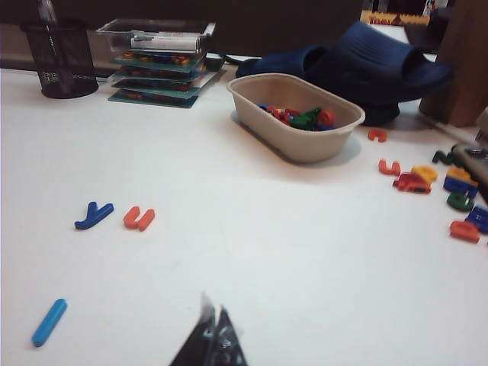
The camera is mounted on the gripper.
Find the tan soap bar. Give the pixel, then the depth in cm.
The camera can't see the tan soap bar from here.
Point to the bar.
(49, 322)
